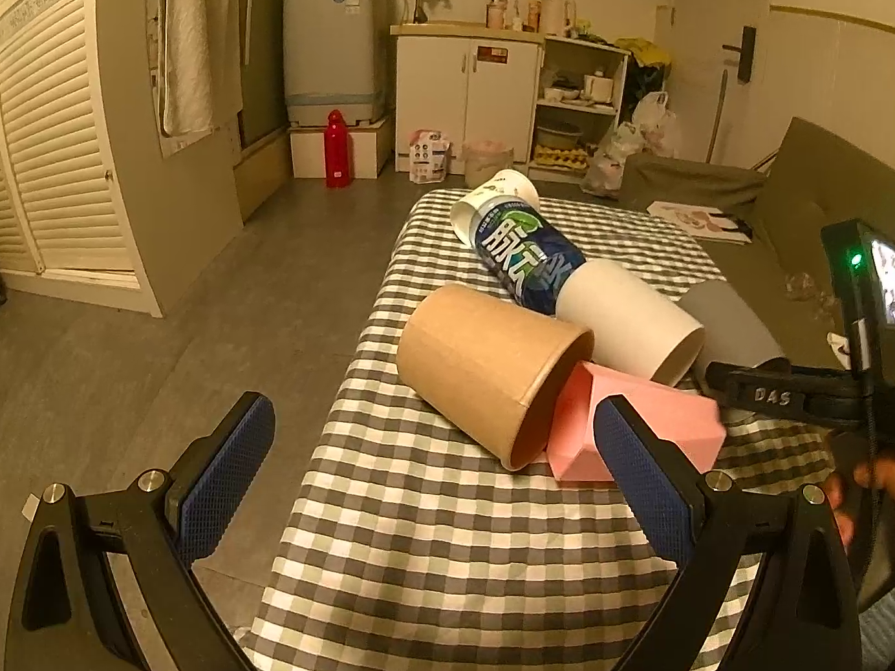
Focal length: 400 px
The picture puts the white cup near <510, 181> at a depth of 41.8 cm.
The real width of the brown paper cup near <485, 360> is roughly 7.1 cm.
